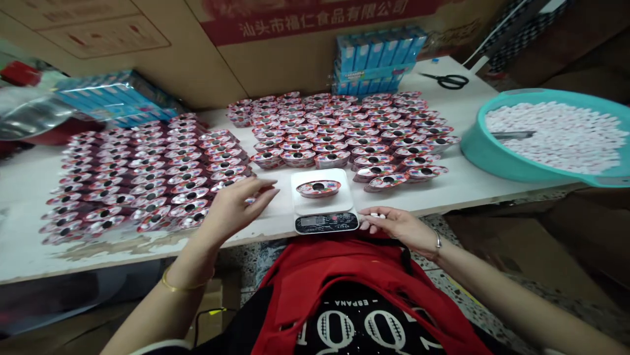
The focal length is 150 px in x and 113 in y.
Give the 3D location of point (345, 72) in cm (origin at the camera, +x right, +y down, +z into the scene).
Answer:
(9.0, -38.1, 42.3)

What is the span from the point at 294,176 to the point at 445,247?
0.33m

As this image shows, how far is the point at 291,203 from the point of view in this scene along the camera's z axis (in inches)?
15.24

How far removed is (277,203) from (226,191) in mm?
194

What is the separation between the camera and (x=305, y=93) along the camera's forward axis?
0.56 metres

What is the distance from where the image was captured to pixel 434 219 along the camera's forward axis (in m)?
0.96

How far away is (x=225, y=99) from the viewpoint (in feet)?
1.79

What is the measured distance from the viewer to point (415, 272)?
0.994 ft

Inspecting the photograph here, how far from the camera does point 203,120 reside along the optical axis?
0.58 metres

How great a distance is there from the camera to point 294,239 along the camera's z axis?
420mm

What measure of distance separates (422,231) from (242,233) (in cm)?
37.6

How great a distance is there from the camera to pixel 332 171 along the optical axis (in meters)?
0.40

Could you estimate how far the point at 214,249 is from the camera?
8.25 inches

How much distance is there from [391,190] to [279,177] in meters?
0.29

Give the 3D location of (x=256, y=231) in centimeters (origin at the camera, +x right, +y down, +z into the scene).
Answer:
(-13.8, 17.6, 37.9)

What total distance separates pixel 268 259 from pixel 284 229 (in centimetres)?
12.4

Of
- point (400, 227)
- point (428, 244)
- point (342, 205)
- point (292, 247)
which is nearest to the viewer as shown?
point (428, 244)

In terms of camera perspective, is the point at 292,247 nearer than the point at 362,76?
Yes

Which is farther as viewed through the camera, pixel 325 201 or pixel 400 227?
pixel 325 201

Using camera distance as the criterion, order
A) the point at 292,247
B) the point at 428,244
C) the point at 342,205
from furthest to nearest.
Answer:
the point at 292,247, the point at 342,205, the point at 428,244

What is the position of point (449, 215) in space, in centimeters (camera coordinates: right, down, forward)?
(81.2, 30.2, 91.6)

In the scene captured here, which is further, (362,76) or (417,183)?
(362,76)

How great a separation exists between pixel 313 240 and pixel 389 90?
0.66 metres
